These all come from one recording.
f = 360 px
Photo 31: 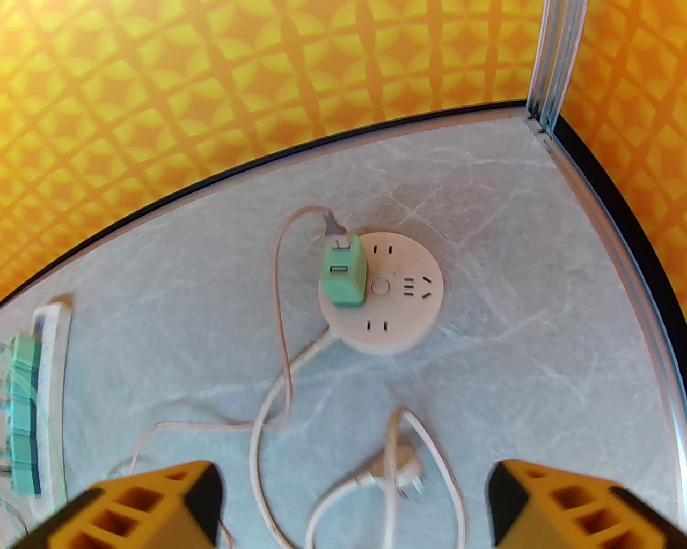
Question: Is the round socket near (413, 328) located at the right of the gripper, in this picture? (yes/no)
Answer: yes

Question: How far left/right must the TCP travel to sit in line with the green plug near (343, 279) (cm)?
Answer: left 0.4 centimetres

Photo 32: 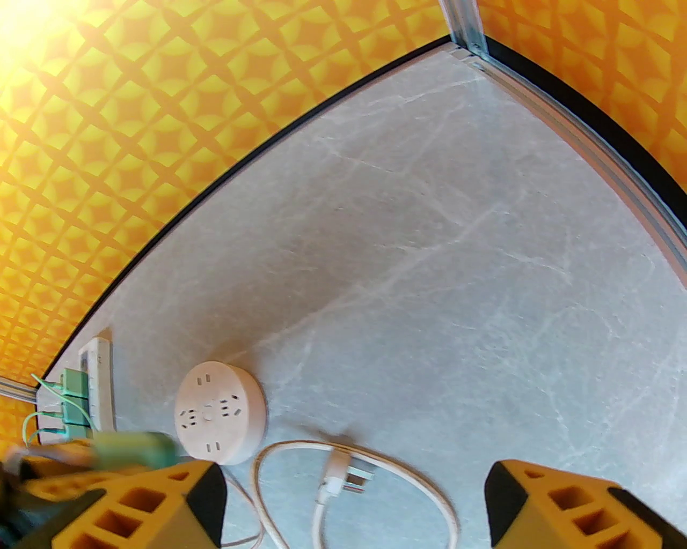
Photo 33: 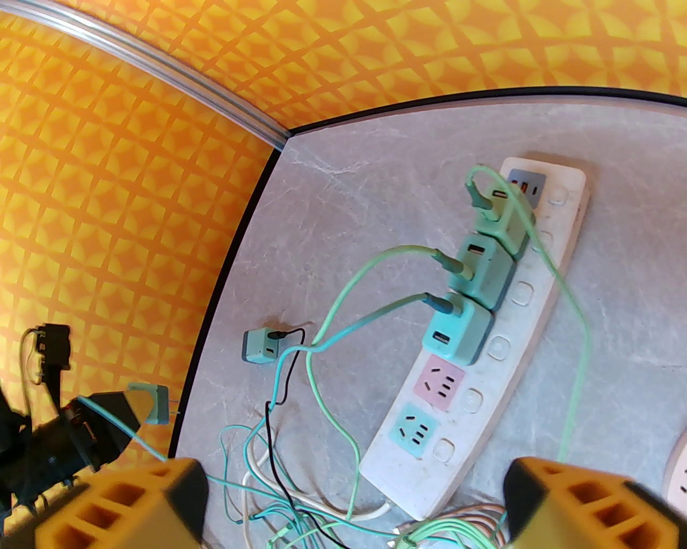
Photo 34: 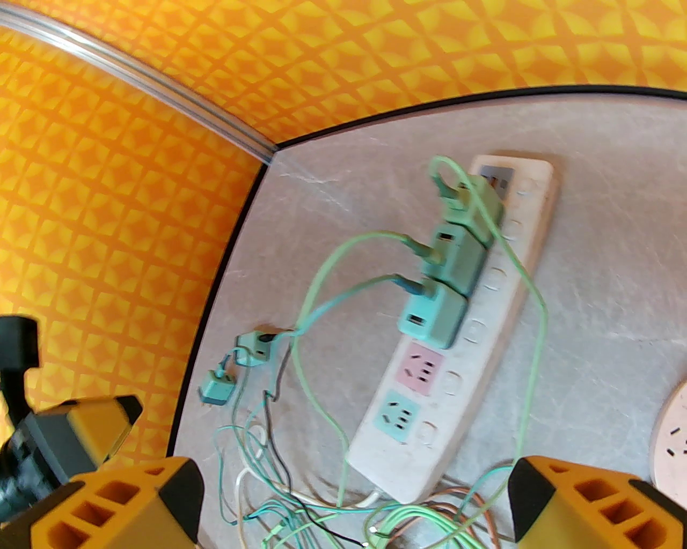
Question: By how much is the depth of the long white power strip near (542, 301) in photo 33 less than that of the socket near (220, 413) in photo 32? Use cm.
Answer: 7.2 centimetres

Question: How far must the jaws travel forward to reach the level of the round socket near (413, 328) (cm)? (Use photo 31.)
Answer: approx. 16.8 centimetres

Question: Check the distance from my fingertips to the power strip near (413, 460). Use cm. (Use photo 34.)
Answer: approx. 18.2 centimetres

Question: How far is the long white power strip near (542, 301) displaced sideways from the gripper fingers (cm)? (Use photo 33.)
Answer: right 13.3 centimetres

